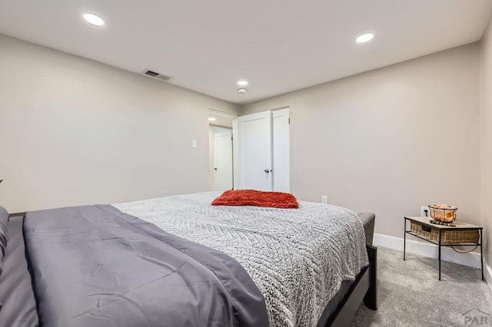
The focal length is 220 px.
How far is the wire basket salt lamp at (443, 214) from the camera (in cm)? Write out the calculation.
Edges: (429, 210), (456, 215)
True size ~ 25.1 cm
Apparent size = sqrt((456 - 429)**2 + (215 - 210)**2) = 27 px
Depth = focal length * true size / apparent size = 220 * 25.1 / 27 = 204.5 cm
